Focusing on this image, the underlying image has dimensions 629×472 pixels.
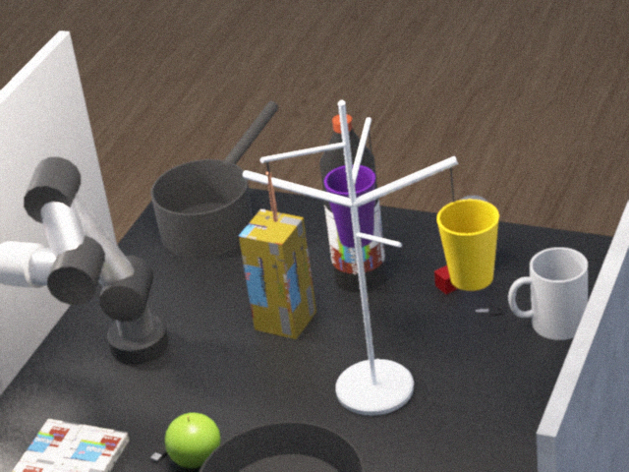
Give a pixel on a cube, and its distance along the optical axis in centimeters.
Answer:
(444, 280), 266.4 centimeters

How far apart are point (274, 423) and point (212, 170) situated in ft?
2.16

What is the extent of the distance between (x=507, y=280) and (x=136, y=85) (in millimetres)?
2541

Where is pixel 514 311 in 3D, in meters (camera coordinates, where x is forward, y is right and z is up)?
(2.560, 0.313, -0.118)

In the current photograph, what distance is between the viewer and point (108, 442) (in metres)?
2.46

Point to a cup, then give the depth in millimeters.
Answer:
[469, 242], 2265 millimeters

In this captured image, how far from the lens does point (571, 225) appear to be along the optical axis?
419.2 centimetres

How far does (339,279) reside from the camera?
2.71m

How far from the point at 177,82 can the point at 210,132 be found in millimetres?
330

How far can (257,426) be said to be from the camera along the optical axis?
2.40 meters

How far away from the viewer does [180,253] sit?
2.84 metres

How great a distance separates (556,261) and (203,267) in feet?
2.03

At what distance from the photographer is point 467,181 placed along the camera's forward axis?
4404 millimetres

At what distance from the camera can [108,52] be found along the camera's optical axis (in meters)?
5.21

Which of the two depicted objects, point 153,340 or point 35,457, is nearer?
point 35,457

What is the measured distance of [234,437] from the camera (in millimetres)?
2391

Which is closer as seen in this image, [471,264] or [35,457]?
[471,264]

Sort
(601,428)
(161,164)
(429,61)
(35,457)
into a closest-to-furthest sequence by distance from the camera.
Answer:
(601,428) < (35,457) < (161,164) < (429,61)

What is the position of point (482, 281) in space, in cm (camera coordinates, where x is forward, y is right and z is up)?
(232.0, 23.8, -6.5)
